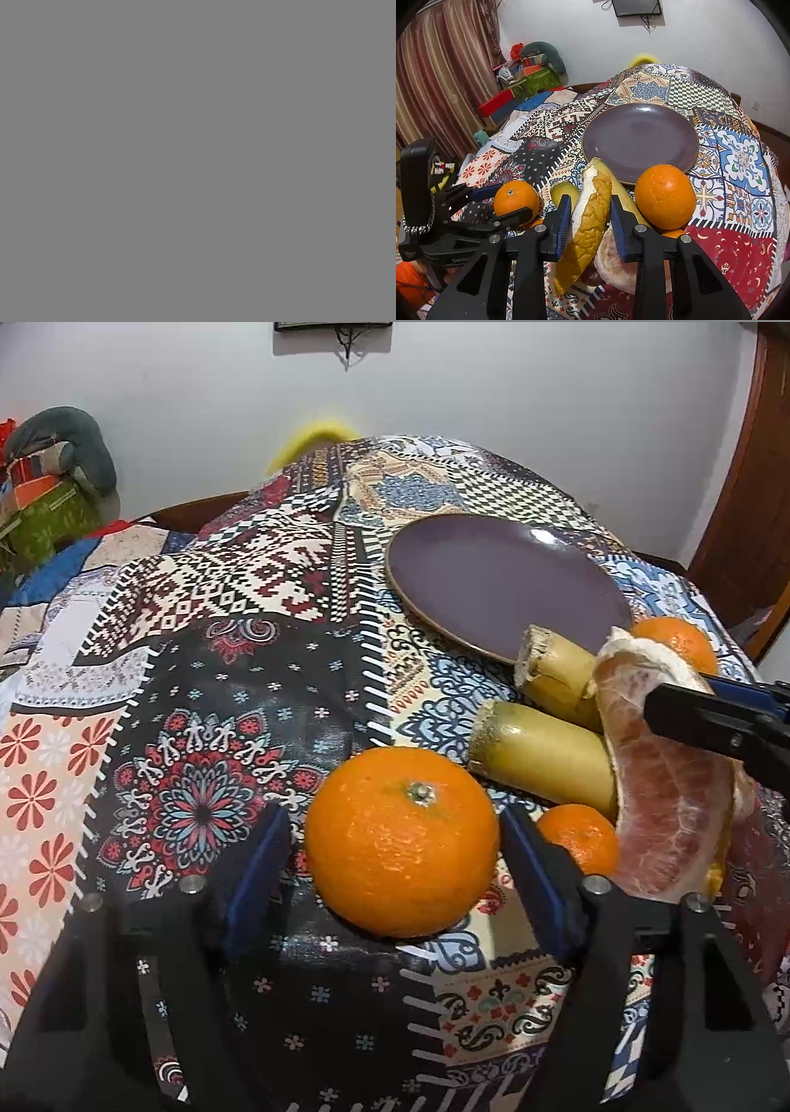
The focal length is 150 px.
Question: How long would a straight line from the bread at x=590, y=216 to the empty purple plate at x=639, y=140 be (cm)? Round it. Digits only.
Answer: 19

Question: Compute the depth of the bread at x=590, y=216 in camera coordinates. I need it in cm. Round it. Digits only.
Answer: 10

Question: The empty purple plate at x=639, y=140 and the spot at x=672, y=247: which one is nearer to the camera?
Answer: spot at x=672, y=247

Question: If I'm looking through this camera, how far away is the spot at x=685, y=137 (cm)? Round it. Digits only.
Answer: 21

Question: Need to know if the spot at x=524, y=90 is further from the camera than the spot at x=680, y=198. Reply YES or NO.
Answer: YES

